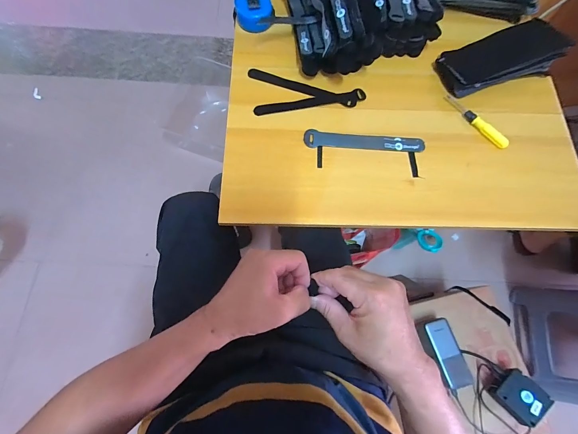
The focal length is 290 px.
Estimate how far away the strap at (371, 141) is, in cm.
48.9
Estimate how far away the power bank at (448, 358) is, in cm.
59.8
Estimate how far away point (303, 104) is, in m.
0.504
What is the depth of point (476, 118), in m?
0.493
